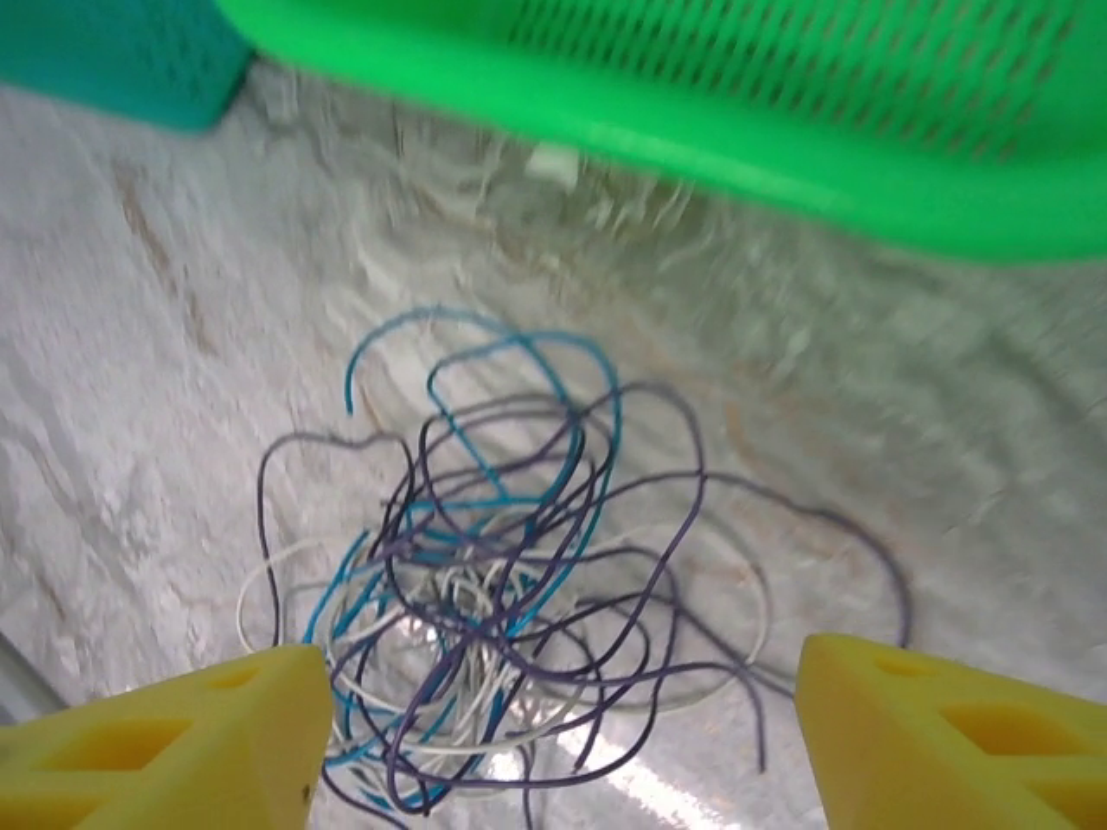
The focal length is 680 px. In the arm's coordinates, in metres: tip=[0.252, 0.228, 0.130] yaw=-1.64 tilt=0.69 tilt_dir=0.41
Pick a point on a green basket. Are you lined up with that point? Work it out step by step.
Green basket: pixel (936, 125)
Where the gripper would land, going straight down: (702, 590)
Gap right in the image ≈ 0.074 m
Gap up in the image ≈ 0.129 m
Image right, in the arm's axes = (cos(yaw), sin(yaw)) = (cos(-1.64), sin(-1.64)) = (-0.069, -0.998)
Image up, in the arm's axes = (-sin(yaw), cos(yaw)) = (0.998, -0.069)
Move = gap right × image right + gap up × image up = 0.074 × (-0.069, -0.998) + 0.129 × (0.998, -0.069) = (0.124, -0.083) m
Target = tip + move = (0.252, 0.228) + (0.124, -0.083) = (0.376, 0.145) m
Distance to move = √(0.124² + (-0.083)²) = 0.149 m
Lined up (within 0.02 m)? 0.149 ≥ 0.02, so no
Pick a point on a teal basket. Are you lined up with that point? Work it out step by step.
Teal basket: pixel (163, 61)
Where the gripper would land, going straight down: (702, 590)
Gap right in the image ≈ -0.185 m
Gap up in the image ≈ 0.196 m
Image right, in the arm's axes = (cos(yaw), sin(yaw)) = (cos(-1.64), sin(-1.64)) = (-0.069, -0.998)
Image up, in the arm's axes = (-sin(yaw), cos(yaw)) = (0.998, -0.069)
Move = gap right × image right + gap up × image up = -0.185 × (-0.069, -0.998) + 0.196 × (0.998, -0.069) = (0.208, 0.171) m
Target = tip + move = (0.252, 0.228) + (0.208, 0.171) = (0.460, 0.399) m
Distance to move = √(0.208² + 0.171²) = 0.269 m
Lined up (within 0.02 m)? 0.269 ≥ 0.02, so no
